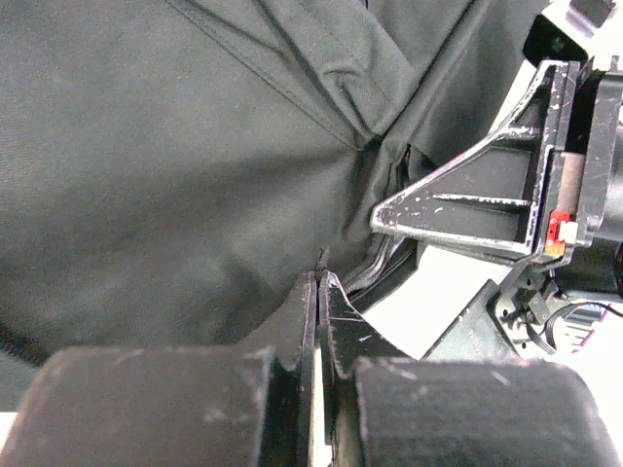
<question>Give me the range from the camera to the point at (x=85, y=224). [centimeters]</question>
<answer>18.6 cm</answer>
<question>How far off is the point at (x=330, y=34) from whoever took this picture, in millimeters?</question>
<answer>219 mm</answer>
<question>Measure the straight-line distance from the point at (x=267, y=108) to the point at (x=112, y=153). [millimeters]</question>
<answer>87 mm</answer>
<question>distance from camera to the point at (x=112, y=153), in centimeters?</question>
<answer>18.5 cm</answer>
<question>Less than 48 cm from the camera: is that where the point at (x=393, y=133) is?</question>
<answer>Yes</answer>
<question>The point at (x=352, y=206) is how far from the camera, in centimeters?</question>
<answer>24.4 cm</answer>
